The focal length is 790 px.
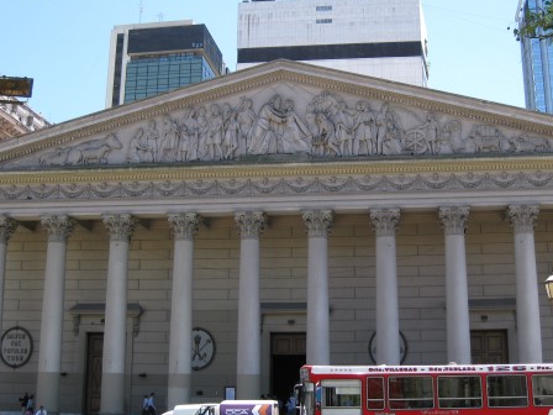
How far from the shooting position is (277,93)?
3703 cm

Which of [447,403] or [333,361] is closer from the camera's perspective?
[447,403]

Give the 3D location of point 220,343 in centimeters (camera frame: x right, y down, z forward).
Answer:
(-276, 672, 3889)

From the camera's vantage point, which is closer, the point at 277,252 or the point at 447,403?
the point at 447,403

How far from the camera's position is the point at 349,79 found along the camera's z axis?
36189 mm

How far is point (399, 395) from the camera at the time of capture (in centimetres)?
2302

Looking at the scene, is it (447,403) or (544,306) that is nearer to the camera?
(447,403)

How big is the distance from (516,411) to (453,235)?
12.4 meters

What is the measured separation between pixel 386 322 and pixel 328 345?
272 centimetres

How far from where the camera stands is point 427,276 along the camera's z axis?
3828 centimetres

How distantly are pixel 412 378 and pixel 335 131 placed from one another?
15.5 m

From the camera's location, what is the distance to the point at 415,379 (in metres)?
23.2

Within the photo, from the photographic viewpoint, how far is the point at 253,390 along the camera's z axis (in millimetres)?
33851

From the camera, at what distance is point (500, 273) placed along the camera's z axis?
3778 centimetres

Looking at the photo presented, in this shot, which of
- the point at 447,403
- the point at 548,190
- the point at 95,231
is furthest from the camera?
the point at 95,231

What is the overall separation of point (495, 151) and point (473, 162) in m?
1.25

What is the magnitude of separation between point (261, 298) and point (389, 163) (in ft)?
31.4

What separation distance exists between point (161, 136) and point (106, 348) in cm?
1009

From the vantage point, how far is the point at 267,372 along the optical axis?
38.2 meters

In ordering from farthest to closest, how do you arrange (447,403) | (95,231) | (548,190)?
(95,231)
(548,190)
(447,403)

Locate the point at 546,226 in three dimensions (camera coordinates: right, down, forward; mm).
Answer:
(12971, 920, 37519)

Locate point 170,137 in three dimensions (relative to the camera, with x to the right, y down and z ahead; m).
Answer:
(-4.96, -3.28, 37.12)

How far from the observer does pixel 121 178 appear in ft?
121
